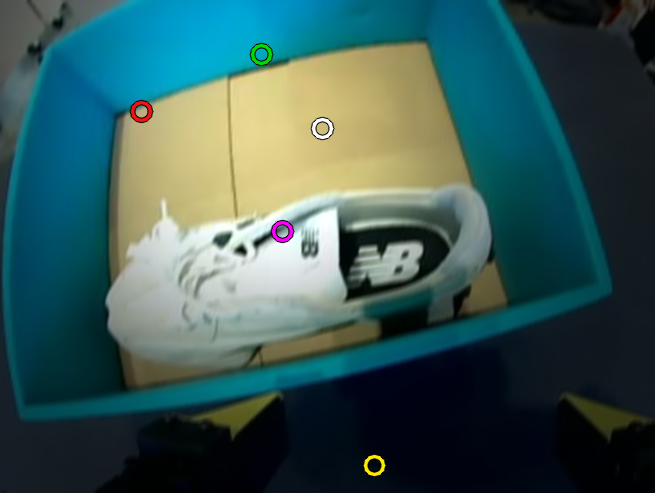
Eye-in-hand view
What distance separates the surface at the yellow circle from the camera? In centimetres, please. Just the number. 27.1
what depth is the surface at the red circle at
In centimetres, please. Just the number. 36.2
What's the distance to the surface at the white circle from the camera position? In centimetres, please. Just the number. 33.7
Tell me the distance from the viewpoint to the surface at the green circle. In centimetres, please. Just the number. 34.0
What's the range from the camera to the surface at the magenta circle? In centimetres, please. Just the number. 22.5
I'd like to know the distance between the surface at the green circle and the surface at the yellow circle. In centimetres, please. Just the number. 38.9
